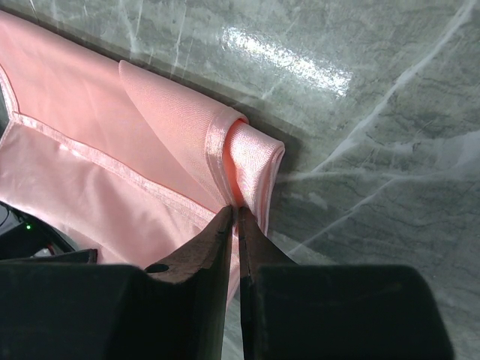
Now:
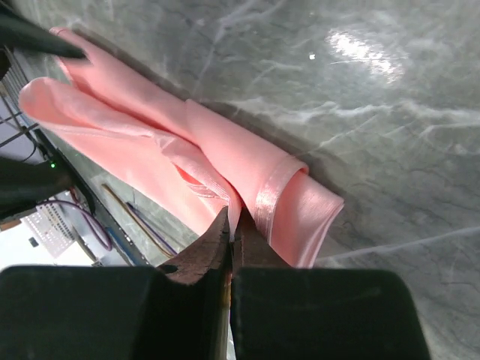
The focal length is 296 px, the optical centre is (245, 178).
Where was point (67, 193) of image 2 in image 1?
[46, 250]
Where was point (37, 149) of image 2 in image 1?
[10, 213]
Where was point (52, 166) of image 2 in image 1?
[28, 227]
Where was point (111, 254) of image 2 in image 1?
hidden
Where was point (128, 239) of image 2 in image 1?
hidden
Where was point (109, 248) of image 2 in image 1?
hidden
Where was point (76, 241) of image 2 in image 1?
hidden
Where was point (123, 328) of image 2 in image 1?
on the gripper
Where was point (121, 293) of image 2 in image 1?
on the gripper
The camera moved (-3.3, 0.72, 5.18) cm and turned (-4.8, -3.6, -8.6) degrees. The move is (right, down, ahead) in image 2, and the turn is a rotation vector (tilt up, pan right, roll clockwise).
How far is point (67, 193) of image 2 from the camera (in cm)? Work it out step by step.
Same point in image 1: (46, 250)
Lens distortion: small
Corrected for the turn = (46, 250) rotated by (4.8, 3.6, 8.6) degrees = (68, 195)
Parallax in y = 195 − 193 = 2 px, too small to triangulate
Depth by eye ≈ 54.7 cm
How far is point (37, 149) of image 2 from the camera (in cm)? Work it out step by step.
Same point in image 1: (10, 213)
Lens distortion: small
Corrected for the turn = (10, 213) rotated by (4.8, 3.6, 8.6) degrees = (39, 155)
Parallax in y = 155 − 149 = 6 px, too small to triangulate
Depth by eye ≈ 55.8 cm
